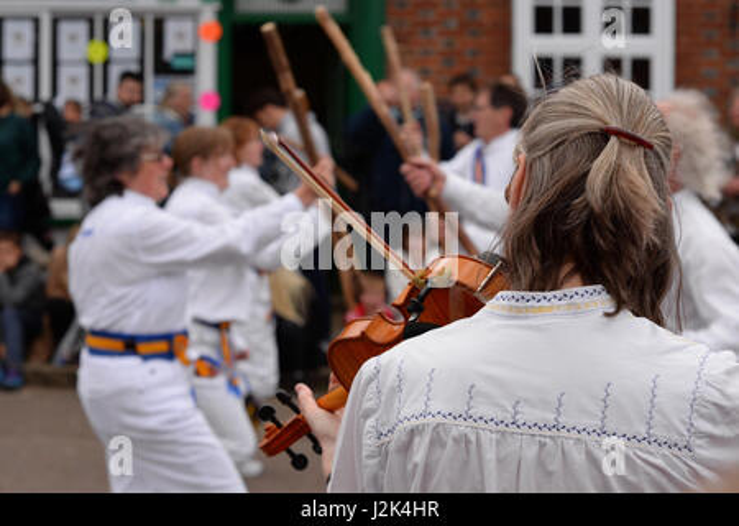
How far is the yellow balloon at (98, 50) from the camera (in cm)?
1086.7
